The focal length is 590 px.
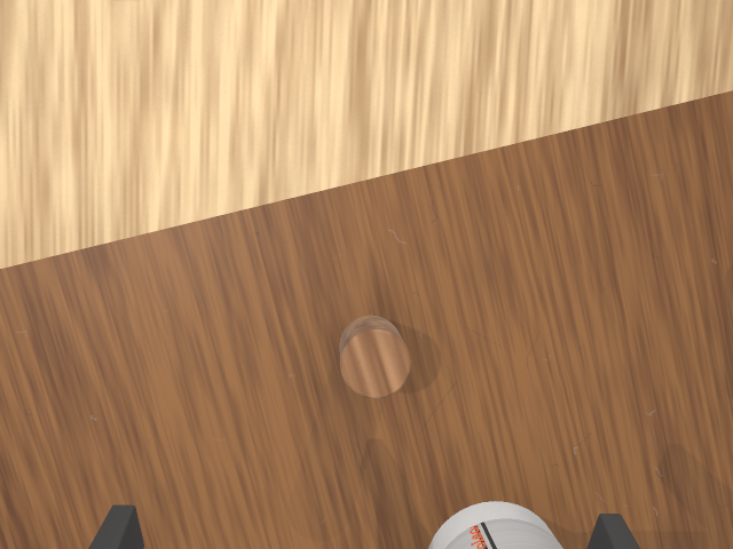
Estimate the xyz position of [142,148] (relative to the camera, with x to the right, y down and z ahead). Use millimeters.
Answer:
(-89, -51, 235)

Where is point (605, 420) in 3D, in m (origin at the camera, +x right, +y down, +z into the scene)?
(0.104, 0.064, 0.256)

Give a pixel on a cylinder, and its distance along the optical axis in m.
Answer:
(373,357), 0.214 m

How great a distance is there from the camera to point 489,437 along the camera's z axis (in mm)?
254

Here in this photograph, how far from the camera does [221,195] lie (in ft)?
0.781

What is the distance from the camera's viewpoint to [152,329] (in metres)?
0.242

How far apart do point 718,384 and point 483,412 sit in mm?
104

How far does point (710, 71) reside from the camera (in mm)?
244

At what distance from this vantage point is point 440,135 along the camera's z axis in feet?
0.789

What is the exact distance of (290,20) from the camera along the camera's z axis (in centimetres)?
23.3

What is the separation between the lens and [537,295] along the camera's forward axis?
0.817 ft

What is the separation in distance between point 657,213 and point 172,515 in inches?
9.54

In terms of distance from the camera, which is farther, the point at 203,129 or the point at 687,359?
the point at 687,359

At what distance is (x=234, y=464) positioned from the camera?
249 millimetres

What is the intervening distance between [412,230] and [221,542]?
156mm

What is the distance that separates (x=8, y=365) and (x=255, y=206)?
0.120 metres
